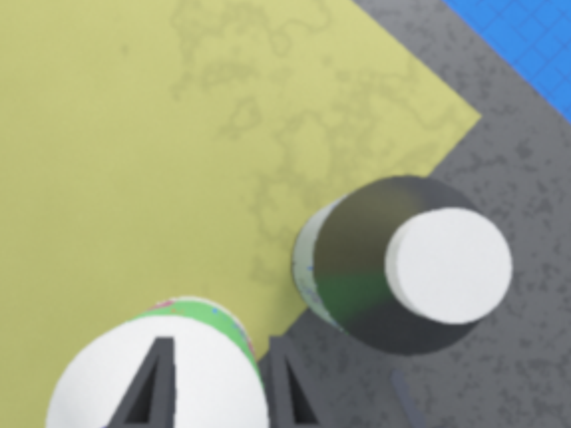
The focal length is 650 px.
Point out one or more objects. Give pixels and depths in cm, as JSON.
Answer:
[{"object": "bottle", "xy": [205, 413], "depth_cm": 16.8}]

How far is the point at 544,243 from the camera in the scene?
1.096 feet

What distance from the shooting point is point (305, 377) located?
4.29 inches

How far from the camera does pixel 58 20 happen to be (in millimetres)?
322

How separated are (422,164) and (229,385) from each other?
0.19 m

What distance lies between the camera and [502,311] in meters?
0.33

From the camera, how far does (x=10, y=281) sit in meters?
0.31

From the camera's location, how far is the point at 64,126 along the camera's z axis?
31.8cm

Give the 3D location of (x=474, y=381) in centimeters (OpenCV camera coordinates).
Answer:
(9.1, 8.2, 32.6)

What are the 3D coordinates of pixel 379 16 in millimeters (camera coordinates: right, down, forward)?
(47, -100, 336)

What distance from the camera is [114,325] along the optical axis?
1.028 ft

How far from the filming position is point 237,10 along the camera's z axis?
1.081 feet
